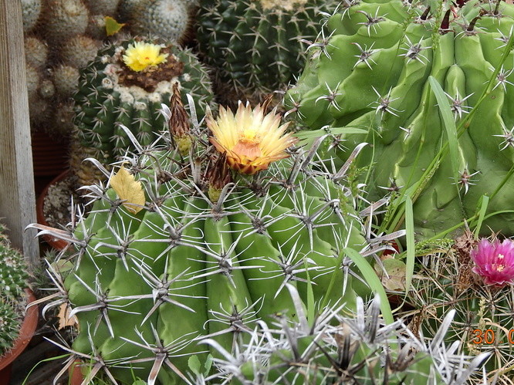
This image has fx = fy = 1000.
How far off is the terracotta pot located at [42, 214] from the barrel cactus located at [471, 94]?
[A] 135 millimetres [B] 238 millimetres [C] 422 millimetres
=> [C]
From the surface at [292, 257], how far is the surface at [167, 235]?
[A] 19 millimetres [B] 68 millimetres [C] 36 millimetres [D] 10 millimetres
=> [B]
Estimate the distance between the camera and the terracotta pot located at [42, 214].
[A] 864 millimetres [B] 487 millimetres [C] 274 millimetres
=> [A]
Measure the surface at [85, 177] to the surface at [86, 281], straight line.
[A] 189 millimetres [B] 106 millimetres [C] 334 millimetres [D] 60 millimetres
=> [C]
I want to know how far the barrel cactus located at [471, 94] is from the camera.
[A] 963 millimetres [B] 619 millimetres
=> [B]
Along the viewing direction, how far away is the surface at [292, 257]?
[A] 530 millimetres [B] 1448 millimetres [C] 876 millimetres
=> [A]
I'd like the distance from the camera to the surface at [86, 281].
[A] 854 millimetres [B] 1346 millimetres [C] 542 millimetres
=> [C]
